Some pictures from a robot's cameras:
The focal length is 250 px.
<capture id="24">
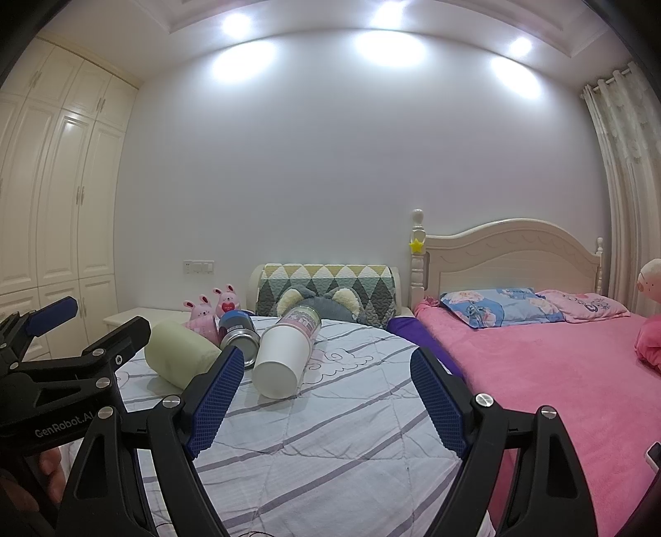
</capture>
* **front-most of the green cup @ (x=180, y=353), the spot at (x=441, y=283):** The green cup @ (x=180, y=353).
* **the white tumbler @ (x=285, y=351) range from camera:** 0.29 m.
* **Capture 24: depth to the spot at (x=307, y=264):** 1.31 m.
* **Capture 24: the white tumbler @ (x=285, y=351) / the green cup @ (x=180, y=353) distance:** 0.12 m.
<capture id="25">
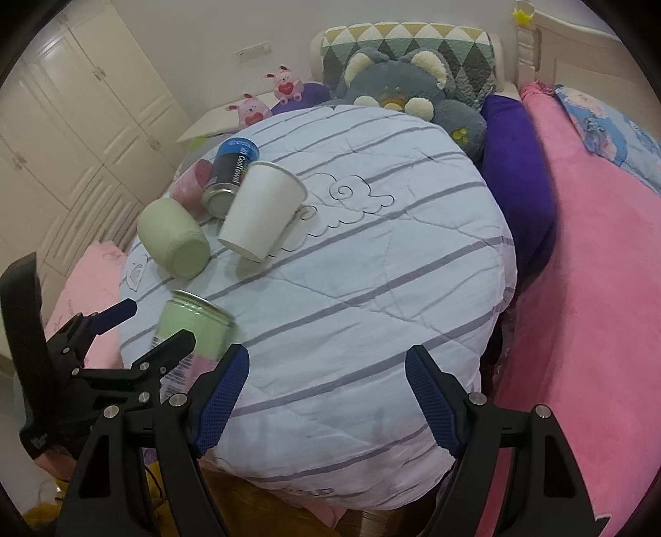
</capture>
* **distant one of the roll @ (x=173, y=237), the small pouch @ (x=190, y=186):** The small pouch.
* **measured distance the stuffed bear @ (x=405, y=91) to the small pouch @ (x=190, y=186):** 0.70 m.
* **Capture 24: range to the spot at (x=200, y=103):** 1.27 m.
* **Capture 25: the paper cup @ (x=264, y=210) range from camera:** 0.23 m.
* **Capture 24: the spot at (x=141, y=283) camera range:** 1.52 m.
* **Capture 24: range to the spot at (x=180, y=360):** 0.25 m.
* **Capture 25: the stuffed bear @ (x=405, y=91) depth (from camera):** 0.59 m.
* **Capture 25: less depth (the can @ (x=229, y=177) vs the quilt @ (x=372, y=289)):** The quilt.
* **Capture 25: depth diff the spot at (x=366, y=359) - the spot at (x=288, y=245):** -0.07 m.
